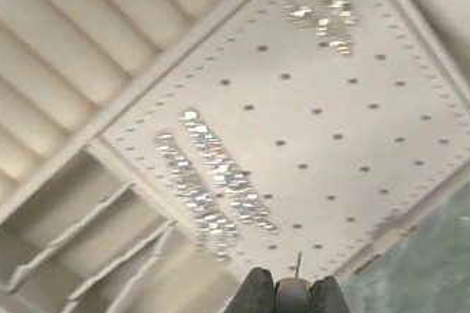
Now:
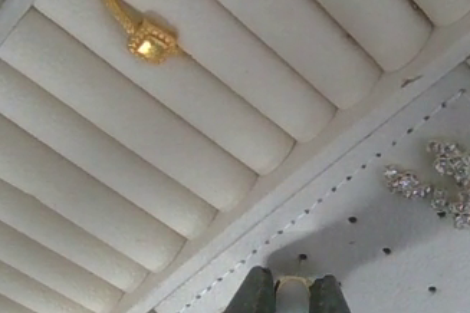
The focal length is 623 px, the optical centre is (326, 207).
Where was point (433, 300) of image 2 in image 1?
[317, 121]
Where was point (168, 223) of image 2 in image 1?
[116, 58]
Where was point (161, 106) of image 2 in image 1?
out of view
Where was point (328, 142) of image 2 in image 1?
out of view
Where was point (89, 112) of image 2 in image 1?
out of view
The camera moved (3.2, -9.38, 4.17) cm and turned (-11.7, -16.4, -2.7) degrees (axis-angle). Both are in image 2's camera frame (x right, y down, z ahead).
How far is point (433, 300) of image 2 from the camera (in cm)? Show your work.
Same point in image 1: (317, 121)
Lens distortion: small
Without the rotation = (317, 121) rotated by (11.7, 16.4, 2.7) degrees = (512, -17)
Disparity in y = -17 - 300 = -317 px
Pixels from centre = -17 - 207 = -224 px
Depth = (focal length * move down - pixels from centre * move ahead) / disparity = (623 * (-9.38) - (-224) * 4.17) / (-317) = (-5843.74 - (-934.08)) / (-317) = -4909.66 / (-317) = 15.5 cm
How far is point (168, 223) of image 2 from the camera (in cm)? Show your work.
Same point in image 1: (116, 58)
Lens distortion: small
Without the rotation = (116, 58) rotated by (11.7, 16.4, 2.7) degrees = (305, -80)
Disparity in y = -80 - 223 = -303 px
Pixels from centre = -80 - 207 = -287 px
Depth = (focal length * move down - pixels from centre * move ahead) / disparity = (623 * (-9.38) - (-287) * 4.17) / (-303) = (-5843.74 - (-1196.79)) / (-303) = -4646.95 / (-303) = 15.3 cm
